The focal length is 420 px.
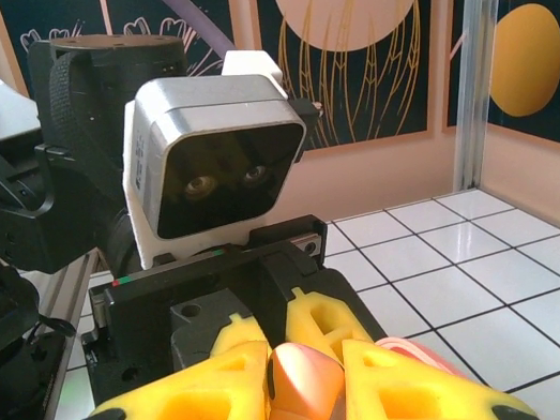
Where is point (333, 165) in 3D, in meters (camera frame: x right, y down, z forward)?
(0.099, -0.082, 0.779)

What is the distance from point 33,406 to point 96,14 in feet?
1.65

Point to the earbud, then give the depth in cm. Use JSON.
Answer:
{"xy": [300, 379], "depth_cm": 8.3}

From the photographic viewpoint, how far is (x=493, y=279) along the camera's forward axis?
536 millimetres

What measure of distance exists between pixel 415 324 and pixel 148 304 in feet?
1.38

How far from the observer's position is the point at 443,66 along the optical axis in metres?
0.77

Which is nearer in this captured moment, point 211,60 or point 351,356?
point 351,356

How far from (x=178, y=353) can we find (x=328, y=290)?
45 millimetres

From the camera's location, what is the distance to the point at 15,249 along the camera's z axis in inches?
8.56

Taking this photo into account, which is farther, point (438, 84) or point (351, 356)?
point (438, 84)

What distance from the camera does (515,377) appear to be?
15.46 inches

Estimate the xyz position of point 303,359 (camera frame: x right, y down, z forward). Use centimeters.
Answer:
(0.5, 3.0, 8.4)

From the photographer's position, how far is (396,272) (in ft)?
1.88

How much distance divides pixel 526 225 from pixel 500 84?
26.9 cm

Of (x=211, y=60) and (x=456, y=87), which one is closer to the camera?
(x=211, y=60)

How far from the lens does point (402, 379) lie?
0.07 metres

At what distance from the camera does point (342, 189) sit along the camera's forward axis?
798 mm

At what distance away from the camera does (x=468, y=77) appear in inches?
30.46
